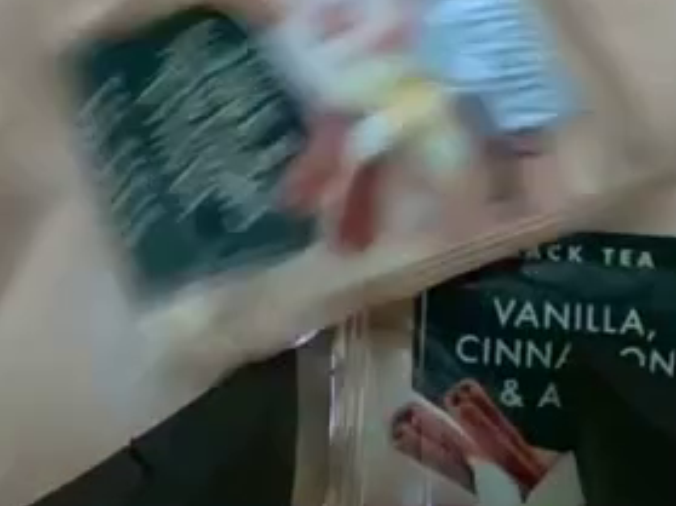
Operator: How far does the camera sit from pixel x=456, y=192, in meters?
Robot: Maybe 0.112 m.
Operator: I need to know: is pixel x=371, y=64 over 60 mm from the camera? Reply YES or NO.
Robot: YES
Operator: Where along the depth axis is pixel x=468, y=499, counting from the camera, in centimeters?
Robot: Maybe 10.9 cm.
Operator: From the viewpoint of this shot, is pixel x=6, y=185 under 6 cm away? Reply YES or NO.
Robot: NO
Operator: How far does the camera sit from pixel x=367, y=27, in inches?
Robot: Its depth is about 4.6 in.
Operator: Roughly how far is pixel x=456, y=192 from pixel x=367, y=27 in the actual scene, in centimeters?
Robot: About 2.9 cm.
